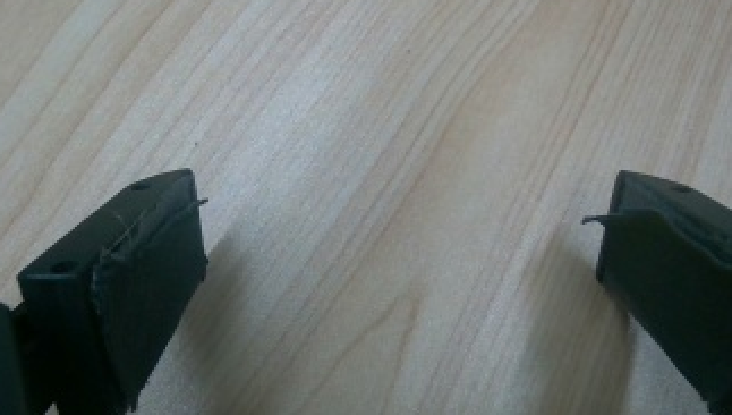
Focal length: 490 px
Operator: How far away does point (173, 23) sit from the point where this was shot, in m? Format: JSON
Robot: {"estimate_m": 0.129}
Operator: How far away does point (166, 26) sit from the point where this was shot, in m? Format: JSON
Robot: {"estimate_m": 0.128}
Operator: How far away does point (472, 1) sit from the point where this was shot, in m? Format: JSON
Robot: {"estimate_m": 0.133}
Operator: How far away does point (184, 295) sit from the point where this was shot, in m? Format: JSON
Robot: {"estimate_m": 0.090}
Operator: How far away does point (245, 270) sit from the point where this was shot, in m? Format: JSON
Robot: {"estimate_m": 0.102}
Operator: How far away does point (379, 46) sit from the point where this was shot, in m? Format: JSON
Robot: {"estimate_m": 0.126}
